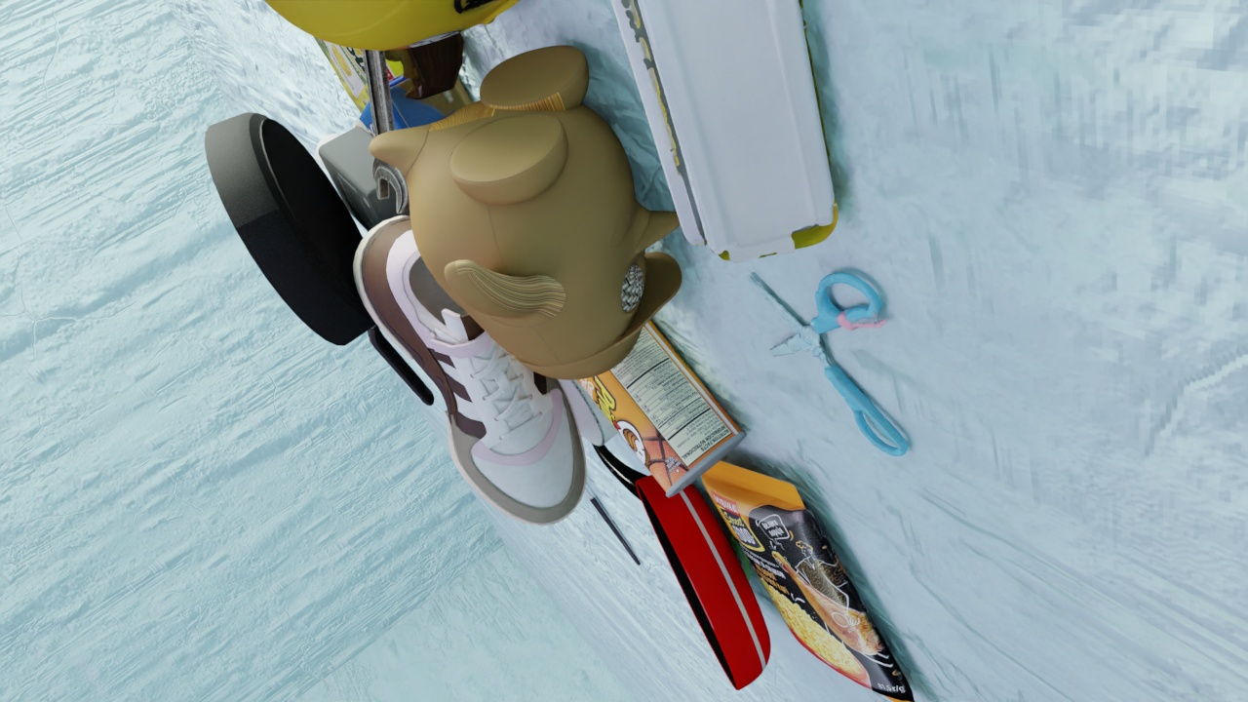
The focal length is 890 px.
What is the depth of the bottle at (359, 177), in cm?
81.0
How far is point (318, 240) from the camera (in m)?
0.78
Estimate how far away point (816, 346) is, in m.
0.47
